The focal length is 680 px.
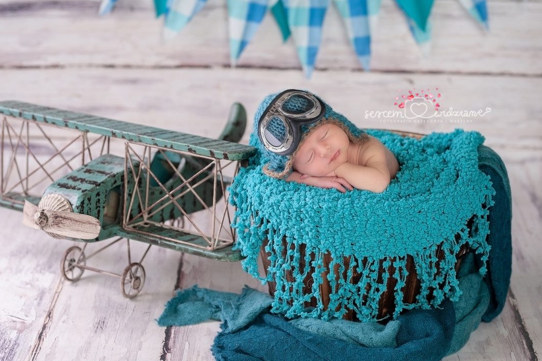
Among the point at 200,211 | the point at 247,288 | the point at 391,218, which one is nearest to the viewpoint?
the point at 391,218

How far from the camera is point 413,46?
90.0 inches

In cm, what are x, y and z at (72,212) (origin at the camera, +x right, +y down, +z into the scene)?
(-45, 7, 153)

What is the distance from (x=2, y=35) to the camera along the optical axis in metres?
2.42

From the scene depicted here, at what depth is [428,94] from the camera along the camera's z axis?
2.31 meters

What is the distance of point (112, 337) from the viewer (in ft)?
5.11

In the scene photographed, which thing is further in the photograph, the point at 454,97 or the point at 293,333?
the point at 454,97

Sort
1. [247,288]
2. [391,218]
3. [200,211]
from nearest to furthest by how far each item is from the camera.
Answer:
[391,218] → [247,288] → [200,211]

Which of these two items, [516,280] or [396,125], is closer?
[516,280]

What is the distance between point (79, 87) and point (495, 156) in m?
1.52

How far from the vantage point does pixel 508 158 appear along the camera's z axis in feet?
8.06

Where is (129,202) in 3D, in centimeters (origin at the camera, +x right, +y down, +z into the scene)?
(-35, 6, 170)

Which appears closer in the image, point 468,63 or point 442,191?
point 442,191

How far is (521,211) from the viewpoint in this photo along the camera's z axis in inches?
85.9

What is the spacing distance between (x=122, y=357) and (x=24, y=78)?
138cm

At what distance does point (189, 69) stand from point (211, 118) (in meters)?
0.19

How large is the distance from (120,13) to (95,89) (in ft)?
0.99

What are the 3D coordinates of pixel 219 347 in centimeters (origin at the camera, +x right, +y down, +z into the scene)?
(-11, 37, 151)

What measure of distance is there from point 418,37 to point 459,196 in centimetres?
91

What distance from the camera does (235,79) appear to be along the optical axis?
238cm

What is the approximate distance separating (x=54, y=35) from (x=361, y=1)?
108 cm

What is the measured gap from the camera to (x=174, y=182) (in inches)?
70.1

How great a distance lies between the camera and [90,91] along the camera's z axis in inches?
97.4
